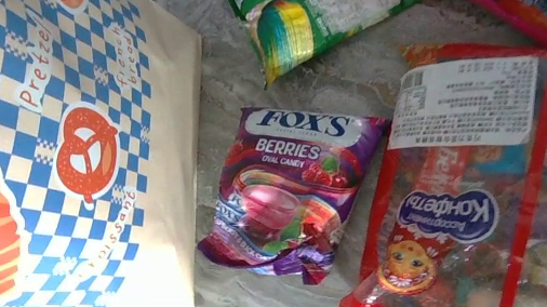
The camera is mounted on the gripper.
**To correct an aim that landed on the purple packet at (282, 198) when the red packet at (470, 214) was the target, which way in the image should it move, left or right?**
right

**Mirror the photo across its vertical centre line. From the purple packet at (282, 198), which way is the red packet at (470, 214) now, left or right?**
left

